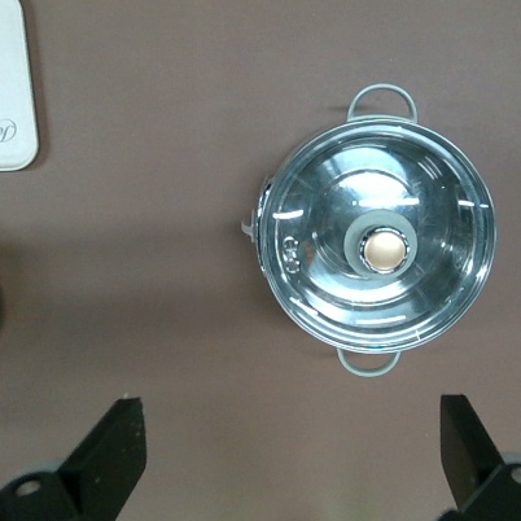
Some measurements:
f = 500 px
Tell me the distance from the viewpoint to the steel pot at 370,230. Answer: 472 mm
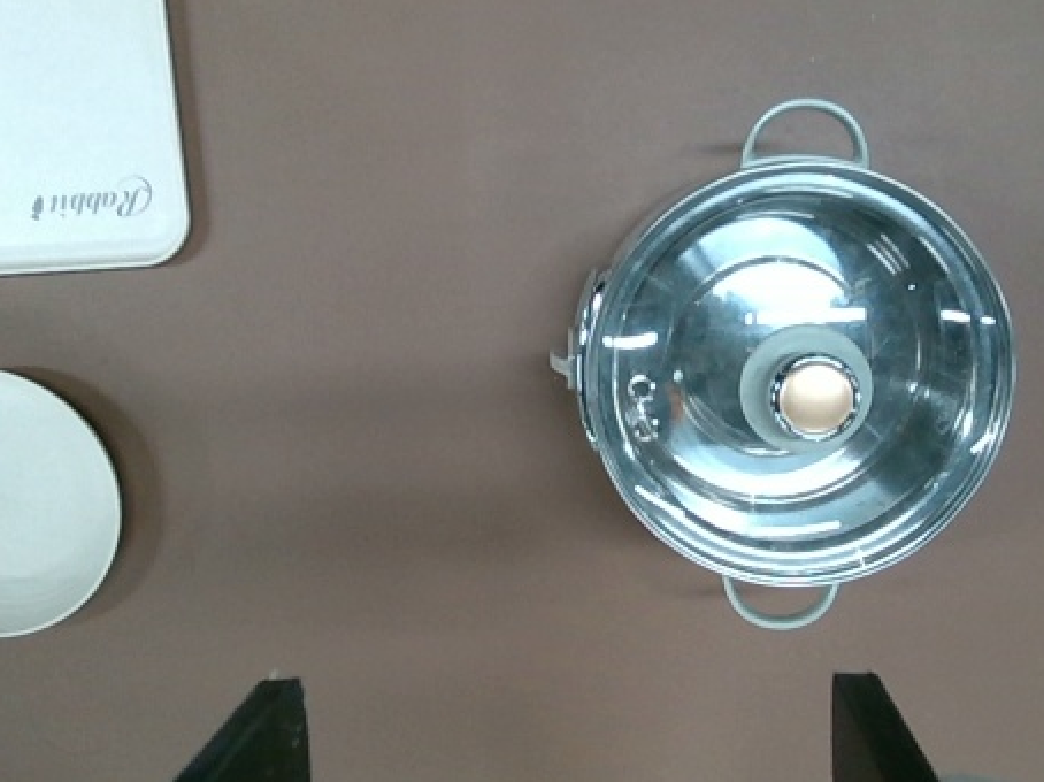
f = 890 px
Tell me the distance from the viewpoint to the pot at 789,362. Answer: 462 mm
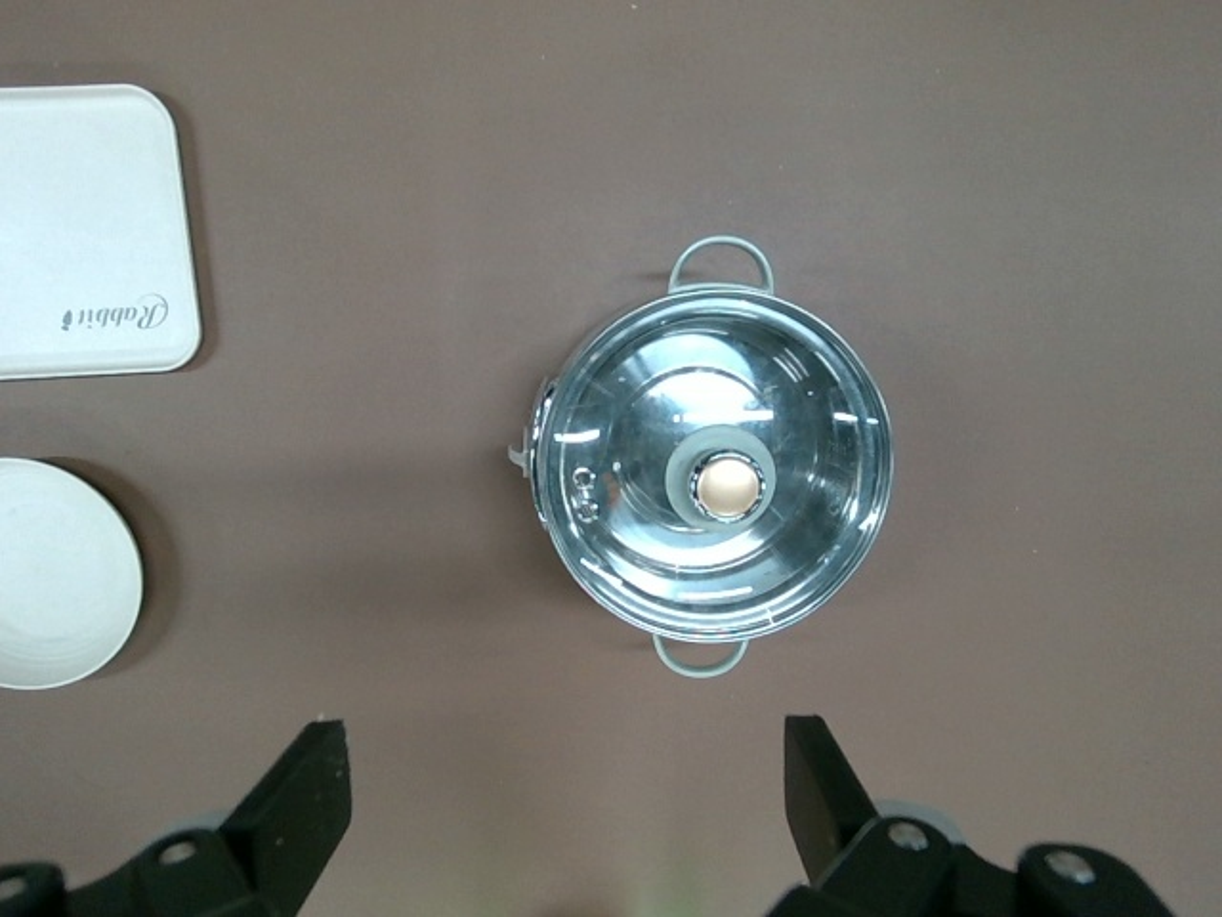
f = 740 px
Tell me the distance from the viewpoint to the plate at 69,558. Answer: 623 mm
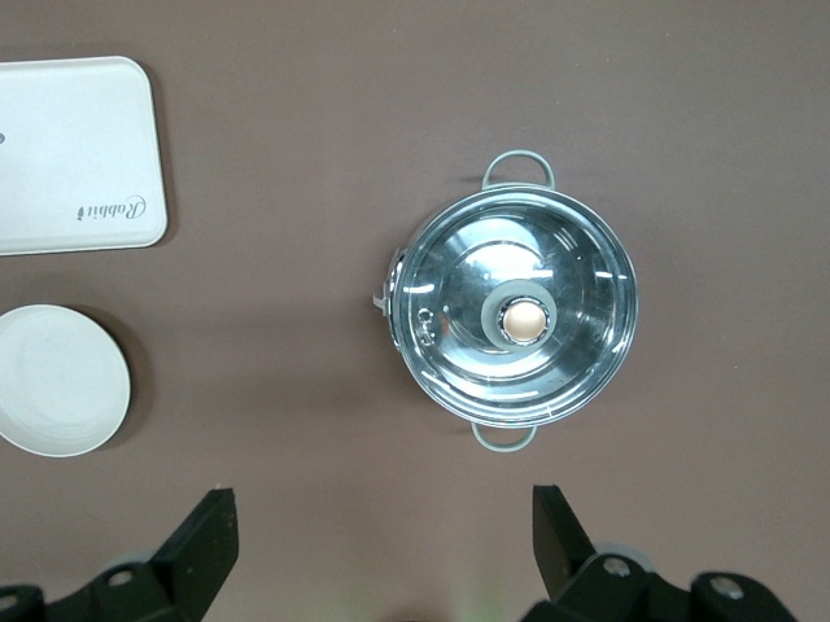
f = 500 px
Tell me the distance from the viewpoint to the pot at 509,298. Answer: 460 mm
